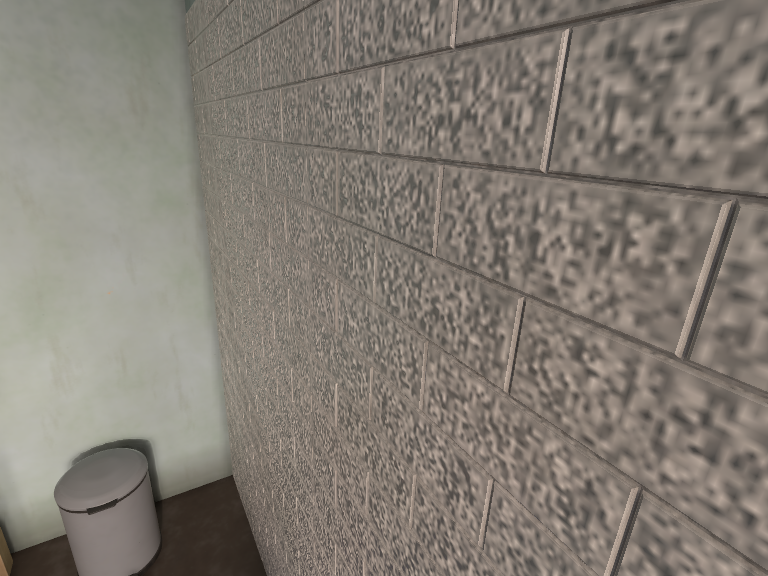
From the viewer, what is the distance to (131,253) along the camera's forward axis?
1.344m

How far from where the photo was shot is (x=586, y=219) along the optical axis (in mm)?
239

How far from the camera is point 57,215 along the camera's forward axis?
3.986 feet

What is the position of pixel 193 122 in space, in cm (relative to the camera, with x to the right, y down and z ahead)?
(-60.4, -52.5, 131.9)

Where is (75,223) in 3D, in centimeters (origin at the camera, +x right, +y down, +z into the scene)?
(-92.2, -19.3, 124.3)

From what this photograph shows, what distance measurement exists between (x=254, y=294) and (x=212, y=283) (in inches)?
24.68

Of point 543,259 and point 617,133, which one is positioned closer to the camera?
point 617,133

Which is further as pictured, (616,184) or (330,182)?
(330,182)

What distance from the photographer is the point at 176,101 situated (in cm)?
127.8

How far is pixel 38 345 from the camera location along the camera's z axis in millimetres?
1292

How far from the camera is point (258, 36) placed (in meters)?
0.687

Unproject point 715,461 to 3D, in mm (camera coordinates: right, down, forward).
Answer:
(160, 84, 200)

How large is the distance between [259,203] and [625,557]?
30.18 inches

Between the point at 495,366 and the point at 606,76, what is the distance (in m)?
0.202

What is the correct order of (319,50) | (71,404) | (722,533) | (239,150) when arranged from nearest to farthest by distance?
1. (722,533)
2. (319,50)
3. (239,150)
4. (71,404)

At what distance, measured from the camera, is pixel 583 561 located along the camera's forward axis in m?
0.276

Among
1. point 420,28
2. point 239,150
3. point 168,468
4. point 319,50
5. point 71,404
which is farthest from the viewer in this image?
point 168,468

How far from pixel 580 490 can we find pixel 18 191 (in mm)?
1497

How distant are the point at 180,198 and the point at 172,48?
43.9cm

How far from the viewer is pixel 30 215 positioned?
1.183 meters

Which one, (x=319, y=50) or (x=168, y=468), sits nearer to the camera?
(x=319, y=50)

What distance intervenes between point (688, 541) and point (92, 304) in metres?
1.563

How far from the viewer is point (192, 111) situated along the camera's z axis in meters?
1.308
